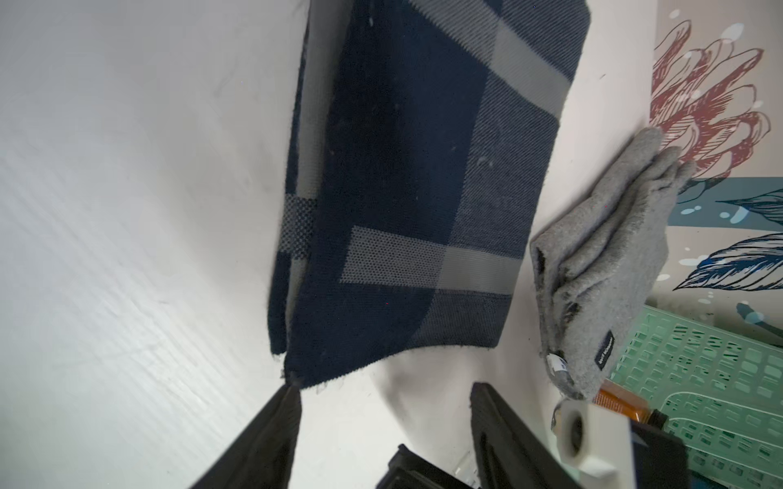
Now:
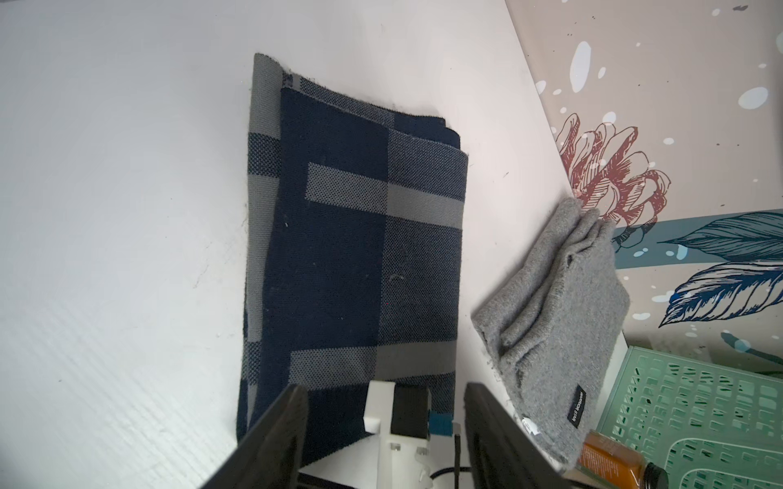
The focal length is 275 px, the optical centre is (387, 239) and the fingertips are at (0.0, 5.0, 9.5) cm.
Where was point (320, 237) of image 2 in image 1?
[411, 63]
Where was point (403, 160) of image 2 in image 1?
out of view
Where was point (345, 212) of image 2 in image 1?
[445, 41]
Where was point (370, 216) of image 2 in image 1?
[471, 62]
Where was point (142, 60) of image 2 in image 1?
out of view
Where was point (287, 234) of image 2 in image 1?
[371, 39]
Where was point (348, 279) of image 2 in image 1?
[435, 143]
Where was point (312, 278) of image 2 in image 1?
[392, 126]
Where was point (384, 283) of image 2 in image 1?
[469, 165]
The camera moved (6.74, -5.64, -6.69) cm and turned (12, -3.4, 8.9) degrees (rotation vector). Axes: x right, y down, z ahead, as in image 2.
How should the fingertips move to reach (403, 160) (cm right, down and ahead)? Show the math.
Same point in image 1: out of view, so can't triangulate
Depth ≈ 28.5 cm
Right of the camera ≈ 1.7 cm
Down from the camera ≈ -7.6 cm
Offset = (right, down, depth) - fingertips = (1.7, -7.6, 28.5) - (0.0, 5.0, 9.5) = (1.7, -12.6, 19.0) cm
Between the fingers? no
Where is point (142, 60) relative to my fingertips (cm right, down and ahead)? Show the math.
Same point in image 1: out of view, so can't triangulate
Depth ≈ 19.9 cm
Right of the camera ≈ -17.8 cm
Down from the camera ≈ -12.1 cm
Offset = (right, down, depth) - fingertips = (-17.8, -12.1, 19.9) - (0.0, 5.0, 9.5) = (-17.8, -17.1, 10.4) cm
Between the fingers? no
